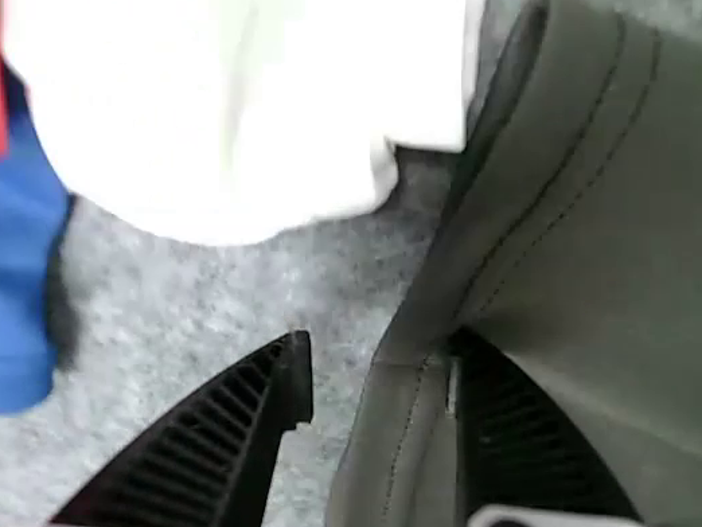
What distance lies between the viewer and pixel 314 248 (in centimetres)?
12.3

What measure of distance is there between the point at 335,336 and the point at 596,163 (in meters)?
0.064

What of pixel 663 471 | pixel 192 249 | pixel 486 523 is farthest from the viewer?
pixel 663 471

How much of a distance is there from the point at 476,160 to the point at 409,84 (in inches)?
0.93

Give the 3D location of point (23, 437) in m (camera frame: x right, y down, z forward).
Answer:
(-0.081, 0.043, 0.150)

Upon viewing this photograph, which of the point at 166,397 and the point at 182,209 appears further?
the point at 166,397

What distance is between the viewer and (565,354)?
131 millimetres

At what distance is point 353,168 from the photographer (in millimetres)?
97

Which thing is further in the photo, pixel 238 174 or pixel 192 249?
pixel 192 249

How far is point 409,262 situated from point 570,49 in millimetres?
50

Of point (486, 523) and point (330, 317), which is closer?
point (486, 523)

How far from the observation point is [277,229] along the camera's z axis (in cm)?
10.5

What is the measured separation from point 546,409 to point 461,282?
0.029m

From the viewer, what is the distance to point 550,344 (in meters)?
0.130

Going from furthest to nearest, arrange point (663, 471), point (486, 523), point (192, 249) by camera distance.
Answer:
point (663, 471)
point (192, 249)
point (486, 523)

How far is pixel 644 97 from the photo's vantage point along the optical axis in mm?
101

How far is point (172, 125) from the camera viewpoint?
0.277ft

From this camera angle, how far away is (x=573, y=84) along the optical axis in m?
0.099

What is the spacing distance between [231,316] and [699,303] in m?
0.096

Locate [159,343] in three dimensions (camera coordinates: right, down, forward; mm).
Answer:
(-42, 18, 135)

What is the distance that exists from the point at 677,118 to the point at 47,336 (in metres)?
0.124

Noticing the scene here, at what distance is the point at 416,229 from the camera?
122mm

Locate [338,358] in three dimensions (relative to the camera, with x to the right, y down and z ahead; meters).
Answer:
(-0.003, 0.021, 0.139)
